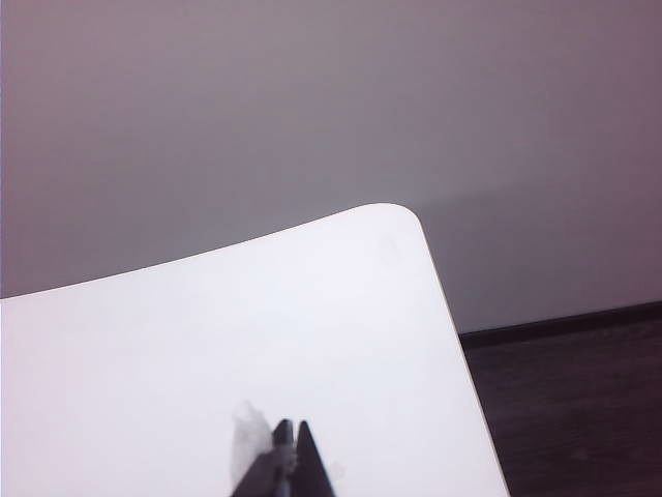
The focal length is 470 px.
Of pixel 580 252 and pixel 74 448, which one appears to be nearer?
pixel 74 448

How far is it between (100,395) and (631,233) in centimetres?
99.6

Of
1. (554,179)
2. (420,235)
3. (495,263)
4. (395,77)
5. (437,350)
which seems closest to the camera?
(437,350)

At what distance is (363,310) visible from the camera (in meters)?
0.39

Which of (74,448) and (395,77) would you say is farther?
(395,77)

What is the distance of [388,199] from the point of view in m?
0.87

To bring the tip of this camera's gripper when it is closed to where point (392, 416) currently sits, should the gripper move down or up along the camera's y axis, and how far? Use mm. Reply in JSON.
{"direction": "down", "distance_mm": 74}

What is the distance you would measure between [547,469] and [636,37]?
829 mm

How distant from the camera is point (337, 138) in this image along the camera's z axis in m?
0.78

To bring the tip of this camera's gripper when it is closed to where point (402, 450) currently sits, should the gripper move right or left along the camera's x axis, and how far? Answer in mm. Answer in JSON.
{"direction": "right", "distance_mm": 50}

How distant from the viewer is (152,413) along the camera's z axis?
0.36 m

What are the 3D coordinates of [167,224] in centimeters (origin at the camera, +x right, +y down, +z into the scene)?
(-31.7, -4.3, 88.1)

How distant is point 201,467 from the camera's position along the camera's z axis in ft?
1.04

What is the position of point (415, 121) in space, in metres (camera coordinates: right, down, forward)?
(0.128, -0.205, 0.771)

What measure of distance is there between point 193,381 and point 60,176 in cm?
60.6

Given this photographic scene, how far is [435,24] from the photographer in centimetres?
67.6

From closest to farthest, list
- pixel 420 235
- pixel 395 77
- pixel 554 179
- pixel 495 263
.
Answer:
pixel 420 235 → pixel 395 77 → pixel 554 179 → pixel 495 263

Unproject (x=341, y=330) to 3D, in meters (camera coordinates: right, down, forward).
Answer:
(0.004, 0.067, 0.377)

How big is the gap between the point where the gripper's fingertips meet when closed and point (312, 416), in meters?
0.24

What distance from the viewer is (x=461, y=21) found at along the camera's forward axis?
0.67 m

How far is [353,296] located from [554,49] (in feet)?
1.80

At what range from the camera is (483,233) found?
3.085 ft

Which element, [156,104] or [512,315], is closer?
[156,104]

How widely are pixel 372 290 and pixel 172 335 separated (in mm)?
184

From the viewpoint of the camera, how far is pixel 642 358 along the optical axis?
3.674 feet

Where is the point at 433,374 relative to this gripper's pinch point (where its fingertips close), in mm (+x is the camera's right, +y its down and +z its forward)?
(76, 51, 231)

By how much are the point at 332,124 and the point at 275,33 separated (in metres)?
0.16
